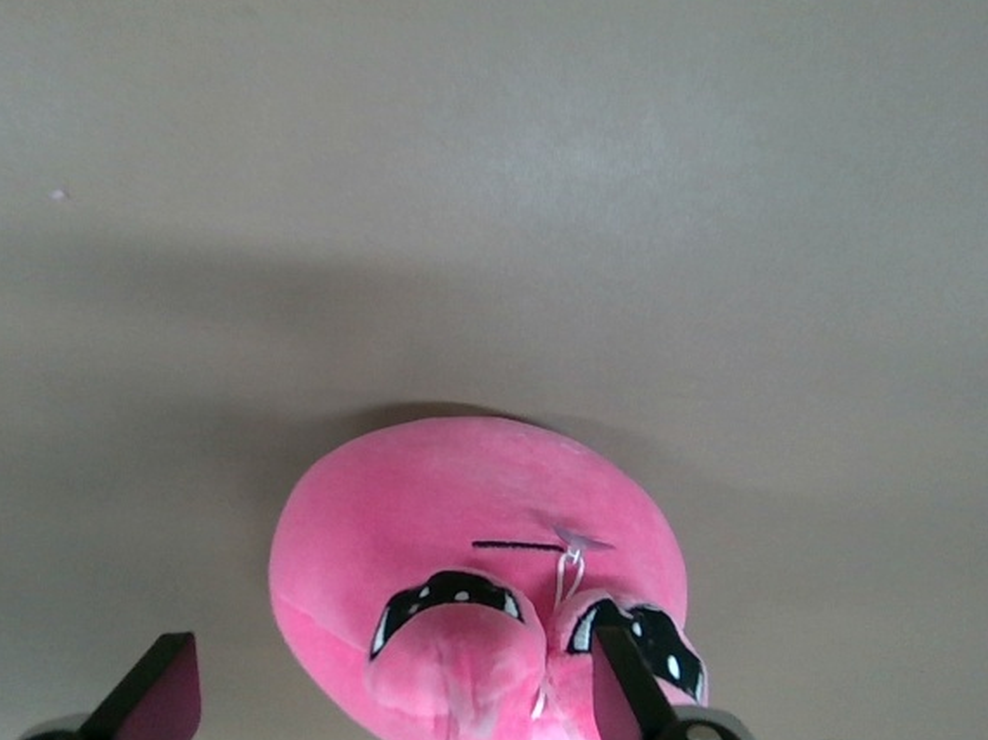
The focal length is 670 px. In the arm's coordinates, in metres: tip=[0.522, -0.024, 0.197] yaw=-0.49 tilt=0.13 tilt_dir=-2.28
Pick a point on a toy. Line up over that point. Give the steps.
Toy: pixel (468, 628)
Where the gripper would land: (426, 418)
Offset right in the picture ≈ 0.018 m
Offset up in the picture ≈ -0.028 m
Picture right, in the arm's axes = (cos(yaw), sin(yaw)) = (cos(-0.49), sin(-0.49)) = (0.882, -0.471)
Picture up, in the arm's axes = (-sin(yaw), cos(yaw)) = (0.471, 0.882)
Move = offset right × picture right + offset up × picture up = 0.018 × (0.882, -0.471) + (-0.028) × (0.471, 0.882) = (0.003, -0.033) m
New position = tip + move = (0.522, -0.024) + (0.003, -0.033) = (0.525, -0.057) m
Distance to move = √(0.003² + (-0.033)²) = 0.033 m
Lined up before the move (within 0.02 m)? 0.033 ≥ 0.02, so no
